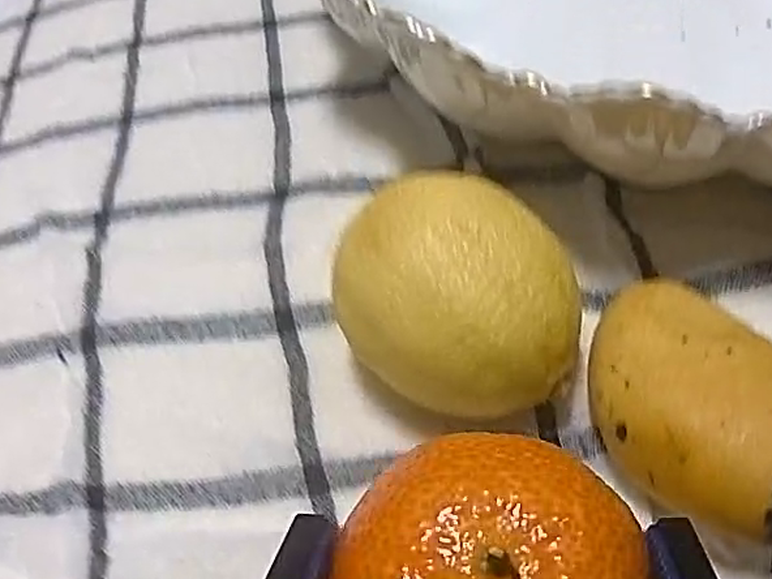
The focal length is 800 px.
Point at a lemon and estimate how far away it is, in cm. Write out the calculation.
Location: (455, 296)
Endpoints: (331, 284), (582, 309)
Span in the image = √((582 − 331)² + (309 − 284)²) = 252 px
Actual span ≈ 5.8 cm
Distance from the camera = focal length × actual span ÷ span in the image = 800 × 5.8 ÷ 252 = 18.4 cm
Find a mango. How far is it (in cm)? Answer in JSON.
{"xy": [716, 414], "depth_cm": 16.6}
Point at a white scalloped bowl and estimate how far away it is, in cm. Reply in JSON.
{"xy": [631, 127], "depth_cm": 18.7}
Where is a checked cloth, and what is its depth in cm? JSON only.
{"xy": [44, 361], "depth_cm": 21.3}
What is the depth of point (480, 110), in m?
0.212
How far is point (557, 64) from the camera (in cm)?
28.1
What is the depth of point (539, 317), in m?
0.177
